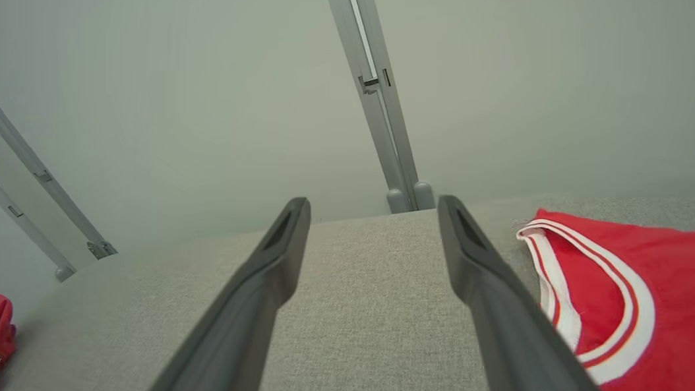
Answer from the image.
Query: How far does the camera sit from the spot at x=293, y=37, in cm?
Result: 57.2 centimeters.
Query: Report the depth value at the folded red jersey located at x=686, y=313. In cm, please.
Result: 18.4 centimeters.
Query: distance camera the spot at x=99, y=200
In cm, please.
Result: 87.9 centimeters.
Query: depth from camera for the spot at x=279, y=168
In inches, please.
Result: 28.7 inches.
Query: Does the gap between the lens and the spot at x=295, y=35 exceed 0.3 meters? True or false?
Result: True.
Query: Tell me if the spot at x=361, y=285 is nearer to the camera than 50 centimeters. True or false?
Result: True.
